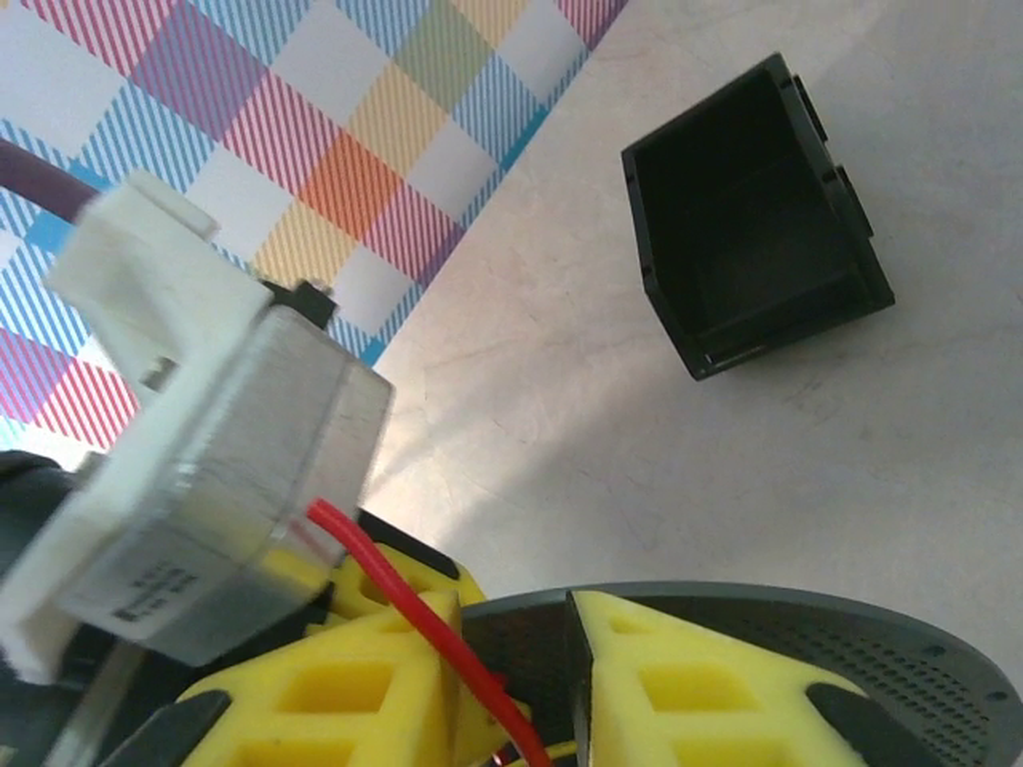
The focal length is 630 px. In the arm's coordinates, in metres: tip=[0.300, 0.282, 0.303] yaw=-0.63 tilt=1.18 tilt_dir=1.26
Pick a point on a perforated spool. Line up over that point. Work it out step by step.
Perforated spool: at (953, 699)
Where the gripper would land: (906, 751)
Offset right in the picture ~ 0.041 m
Offset up in the picture ~ -0.002 m
Picture right, in the arm's axes = (cos(yaw), sin(yaw)) = (cos(-0.63), sin(-0.63)) = (0.808, -0.589)
Picture up, in the arm's axes = (-sin(yaw), cos(yaw)) = (0.589, 0.808)
Move = offset right * picture right + offset up * picture up = 0.041 * (0.808, -0.589) + (-0.002) * (0.589, 0.808) = (0.032, -0.026) m
New position = tip + move = (0.300, 0.282) + (0.032, -0.026) = (0.332, 0.256) m
Distance to move = sqrt(0.032**2 + (-0.026)**2) = 0.041 m
Lined up before moving (within 0.02 m)? 0.041 >= 0.02, so no
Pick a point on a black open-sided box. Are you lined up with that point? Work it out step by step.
Black open-sided box: at (758, 259)
Where the gripper would land: (906, 751)
Offset right in the picture ~ 0.008 m, ignoring height (the point only appears left of the landing spot because of the viewpoint)
Offset up in the picture ~ 0.299 m
Picture right, in the arm's axes = (cos(yaw), sin(yaw)) = (cos(-0.63), sin(-0.63)) = (0.808, -0.589)
Picture up, in the arm's axes = (-sin(yaw), cos(yaw)) = (0.589, 0.808)
Move = offset right * picture right + offset up * picture up = 0.008 * (0.808, -0.589) + 0.299 * (0.589, 0.808) = (0.183, 0.237) m
New position = tip + move = (0.300, 0.282) + (0.183, 0.237) = (0.483, 0.519) m
Distance to move = sqrt(0.183**2 + 0.237**2) = 0.299 m
Lined up (within 0.02 m)? 0.299 >= 0.02, so no
